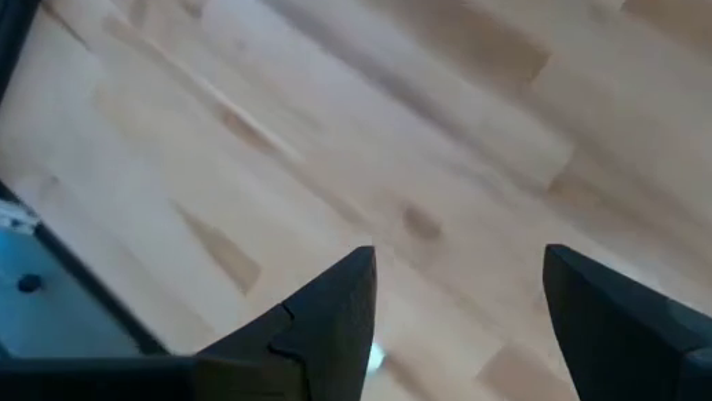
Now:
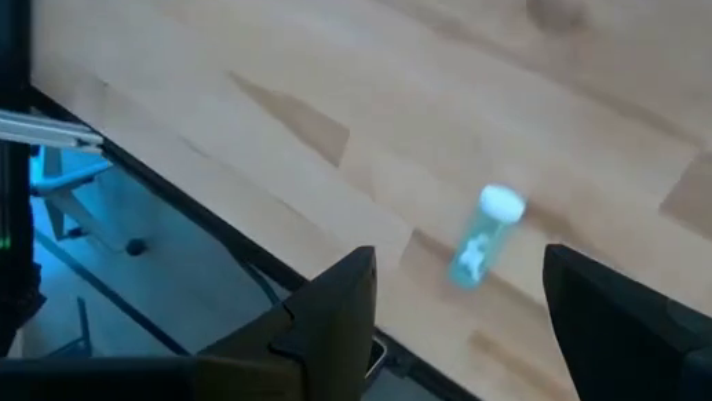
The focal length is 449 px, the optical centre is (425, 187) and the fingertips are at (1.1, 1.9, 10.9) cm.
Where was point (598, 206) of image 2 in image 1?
[435, 365]
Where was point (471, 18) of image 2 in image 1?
[367, 213]
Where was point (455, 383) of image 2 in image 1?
out of view
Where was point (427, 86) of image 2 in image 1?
[328, 251]
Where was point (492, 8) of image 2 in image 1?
[381, 210]
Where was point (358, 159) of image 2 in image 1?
[264, 293]
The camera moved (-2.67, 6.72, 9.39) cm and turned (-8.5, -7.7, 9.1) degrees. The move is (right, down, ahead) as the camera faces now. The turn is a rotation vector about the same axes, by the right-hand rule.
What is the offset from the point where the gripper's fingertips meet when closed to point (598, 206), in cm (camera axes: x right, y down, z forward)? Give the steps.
Same point in image 1: (435, 365)
Lens distortion: small
Without the rotation = (435, 365) rotated by (8.5, 7.7, -9.1) degrees = (516, 286)
Disparity in x = 516 − 598 = -82 px
Pixels from centre = 516 − 425 = 91 px
Depth = (focal length × move right − pixels from centre × move ahead) / disparity = (449 × (-2.67) − 91 × 9.39) / (-82) = (-1198.83 − 854.49) / (-82) = -2053.32 / (-82) = 25.0 cm
Right of the camera = (x − centre x) × depth / focal length = (598 − 425) × 25.0 / 449 = 9.6 cm
Down from the camera = (y − centre y) × depth / focal length = (206 − 187) × 25.0 / 449 = 1.1 cm
Offset = (right, down, depth) − fingertips = (9.6, 1.1, 25.0) − (1.1, 1.9, 10.9) = (8.5, -0.8, 14.1) cm
Between the fingers? no
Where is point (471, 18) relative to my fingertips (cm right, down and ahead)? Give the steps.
Same point in image 1: (367, 213)
Lens distortion: small
Without the rotation = (367, 213) rotated by (8.5, 7.7, -9.1) degrees = (427, 151)
Disparity in y = 151 − 18 = 133 px
Pixels from centre = 151 − 187 = -36 px
Depth = (focal length × move down − pixels from centre × move ahead) / disparity = (449 × 6.72 − (-36) × 9.39) / 133 = (3017.28 − (-338.04)) / 133 = 3355.32 / 133 = 25.2 cm
Right of the camera = (x − centre x) × depth / focal length = (471 − 425) × 25.2 / 449 = 2.6 cm
Down from the camera = (y − centre y) × depth / focal length = (18 − 187) × 25.2 / 449 = -9.5 cm
Offset = (right, down, depth) − fingertips = (2.6, -9.5, 25.2) − (1.1, 1.9, 10.9) = (1.5, -11.4, 14.3) cm
Between the fingers? no
